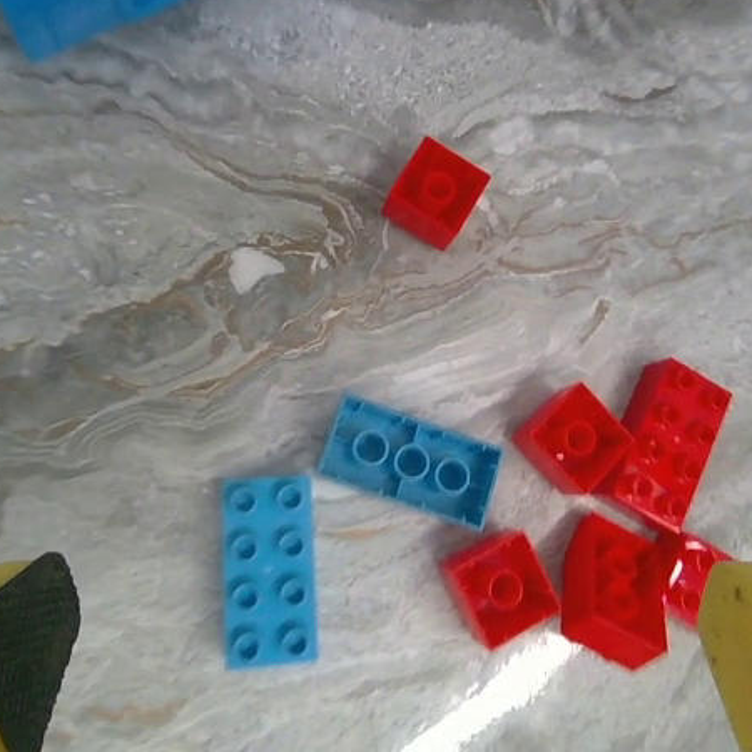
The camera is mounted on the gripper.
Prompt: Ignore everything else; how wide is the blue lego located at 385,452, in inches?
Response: 1.2 in.

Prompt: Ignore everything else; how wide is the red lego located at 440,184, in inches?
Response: 1.3 in.

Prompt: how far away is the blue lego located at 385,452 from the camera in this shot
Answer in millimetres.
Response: 240 mm.

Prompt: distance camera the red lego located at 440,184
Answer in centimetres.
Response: 26.5 cm.

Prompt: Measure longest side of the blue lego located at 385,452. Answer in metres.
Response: 0.063 m.

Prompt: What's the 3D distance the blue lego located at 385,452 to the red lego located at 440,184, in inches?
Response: 4.3 in.

